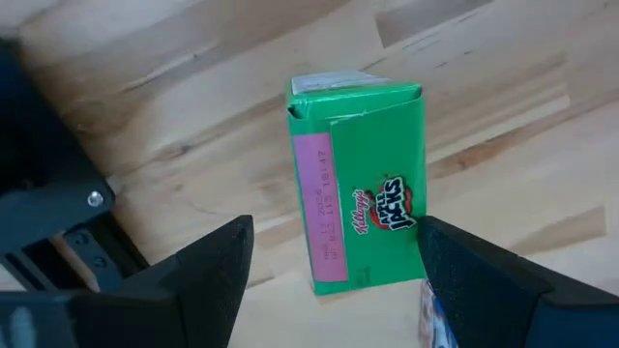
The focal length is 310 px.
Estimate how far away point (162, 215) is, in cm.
22.6
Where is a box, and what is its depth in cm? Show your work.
Position in the image: (355, 111)
Opposite edges: (297, 187), (425, 169)
Apparent span = √((425 - 297)² + (187 - 169)²) = 129 px
Real span ≈ 4.1 cm
Depth = focal length · real span / apparent span = 310 · 4.1 / 129 = 9.9 cm
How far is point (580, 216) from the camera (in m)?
0.261
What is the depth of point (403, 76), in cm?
20.6
